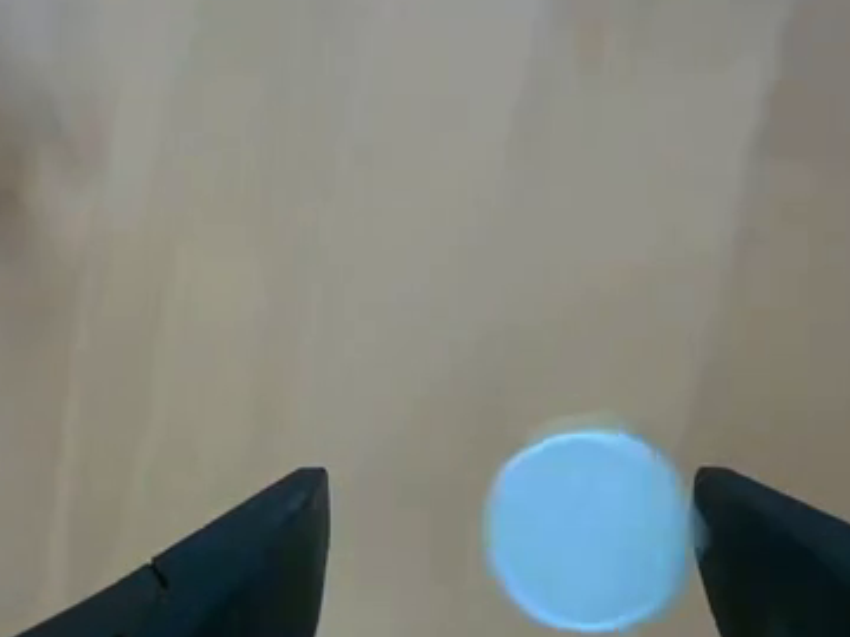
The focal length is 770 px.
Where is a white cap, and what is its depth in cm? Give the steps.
Location: (586, 529)
Endpoints: (485, 529), (695, 529)
Size in the image = 695 − 485 = 210 px
Physical size ≈ 2.7 cm
Depth = focal length × physical size ÷ size in the image = 770 × 2.7 ÷ 210 = 9.9 cm
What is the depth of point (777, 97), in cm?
15.3
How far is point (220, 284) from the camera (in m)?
0.176
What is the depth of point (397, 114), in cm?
16.7
